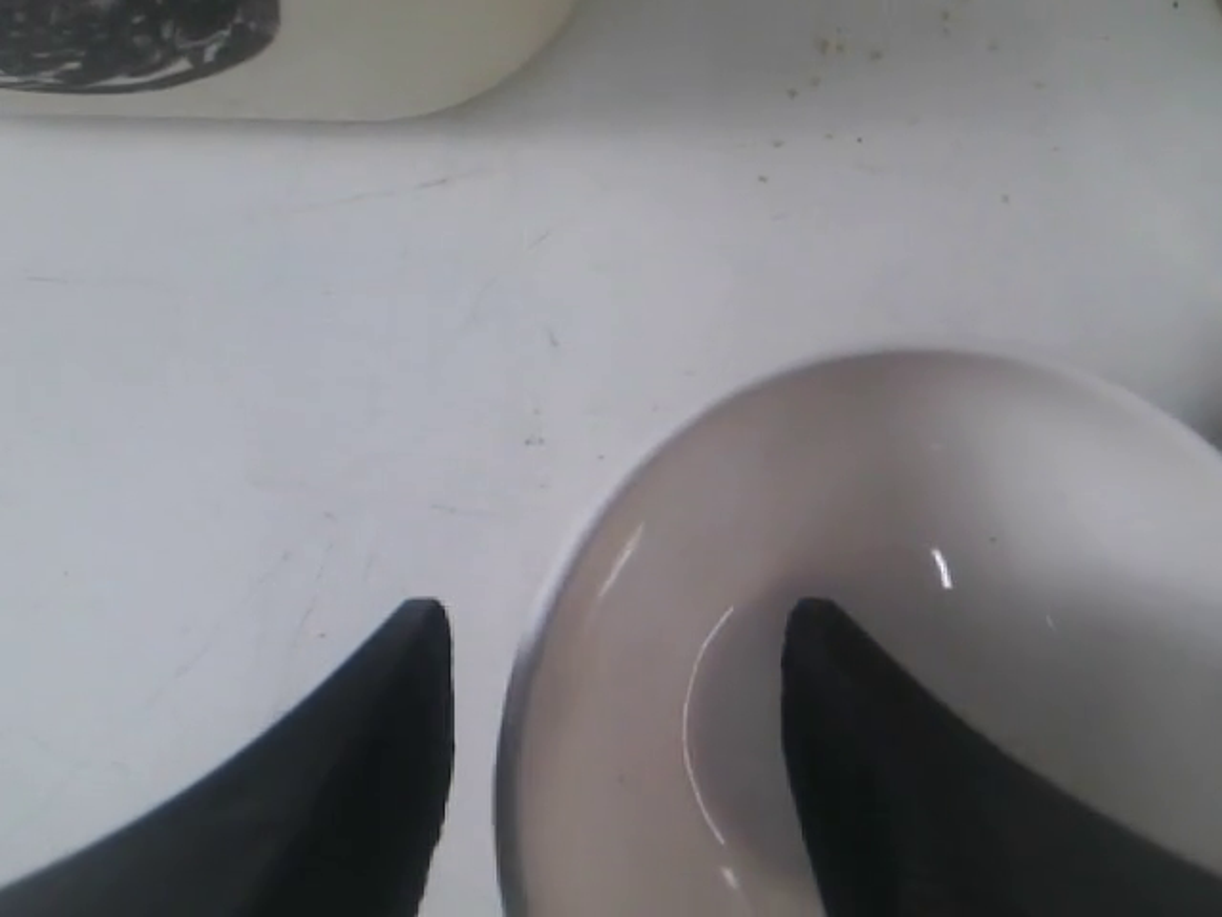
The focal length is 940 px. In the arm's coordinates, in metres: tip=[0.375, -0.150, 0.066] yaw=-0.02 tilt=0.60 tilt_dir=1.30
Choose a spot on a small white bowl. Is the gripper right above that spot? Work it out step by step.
Small white bowl: pixel (1007, 516)
Where the gripper would land: (576, 657)
Gap right in the image ≈ 0.066 m
Gap up in the image ≈ 0.022 m
Image right, in the arm's axes = (cos(yaw), sin(yaw)) = (cos(-0.02), sin(-0.02)) = (1.000, -0.020)
Image up, in the arm's axes = (-sin(yaw), cos(yaw)) = (0.020, 1.000)
Move = gap right * image right + gap up * image up = 0.066 * (1.000, -0.020) + 0.022 * (0.020, 1.000) = (0.066, 0.021) m
New position = tip + move = (0.375, -0.150) + (0.066, 0.021) = (0.441, -0.129) m
Length of the move = sqrt(0.066^2 + 0.021^2) = 0.069 m
Lined up (within 0.02 m)? 0.069 >= 0.02, so no
